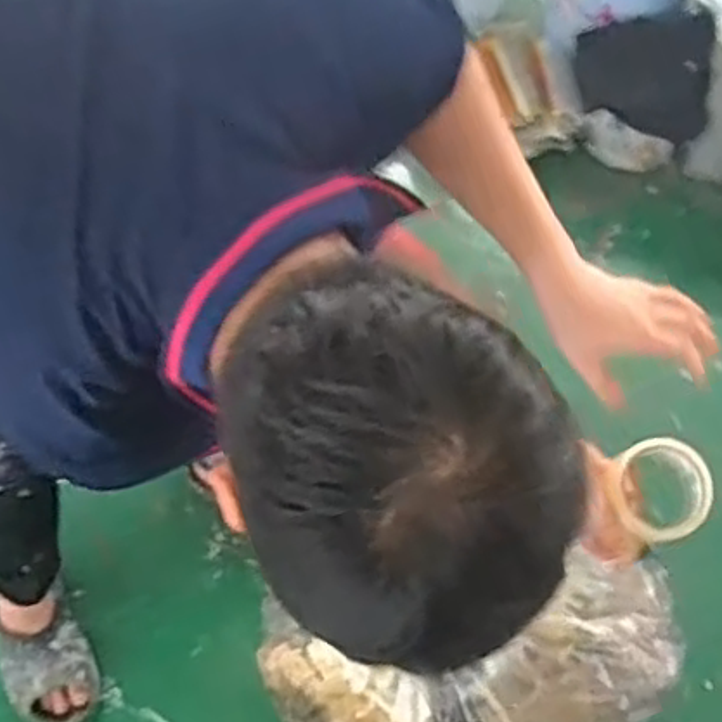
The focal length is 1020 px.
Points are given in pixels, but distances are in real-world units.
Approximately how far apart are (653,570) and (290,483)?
703 millimetres

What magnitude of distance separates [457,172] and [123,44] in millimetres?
353

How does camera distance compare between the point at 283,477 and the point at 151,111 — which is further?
the point at 151,111

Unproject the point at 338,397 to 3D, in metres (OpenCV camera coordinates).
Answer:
(-0.010, 0.017, 0.465)

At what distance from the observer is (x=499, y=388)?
47.6cm

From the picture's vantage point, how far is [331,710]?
1001mm

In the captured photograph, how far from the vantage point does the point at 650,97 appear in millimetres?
1850

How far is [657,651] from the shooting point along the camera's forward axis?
103.3 cm

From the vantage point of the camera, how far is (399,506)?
1.489 feet

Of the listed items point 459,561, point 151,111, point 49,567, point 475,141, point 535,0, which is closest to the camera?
point 459,561

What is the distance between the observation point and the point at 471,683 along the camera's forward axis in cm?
94.1

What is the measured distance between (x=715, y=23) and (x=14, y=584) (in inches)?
52.17

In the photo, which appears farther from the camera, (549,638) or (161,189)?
(549,638)

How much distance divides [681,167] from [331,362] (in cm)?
148.0

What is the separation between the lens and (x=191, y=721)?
4.646 ft

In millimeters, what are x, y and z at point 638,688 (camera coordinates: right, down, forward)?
(289, 341, 1043)

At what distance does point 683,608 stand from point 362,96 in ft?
3.483

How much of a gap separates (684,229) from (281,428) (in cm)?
146.6

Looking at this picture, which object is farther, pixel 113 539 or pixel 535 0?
pixel 535 0

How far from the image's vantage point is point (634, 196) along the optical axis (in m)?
1.809

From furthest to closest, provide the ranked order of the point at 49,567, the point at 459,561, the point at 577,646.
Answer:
the point at 49,567, the point at 577,646, the point at 459,561

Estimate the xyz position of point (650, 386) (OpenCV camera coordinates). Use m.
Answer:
(0.448, 0.040, 1.558)

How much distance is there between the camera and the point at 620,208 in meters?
1.819
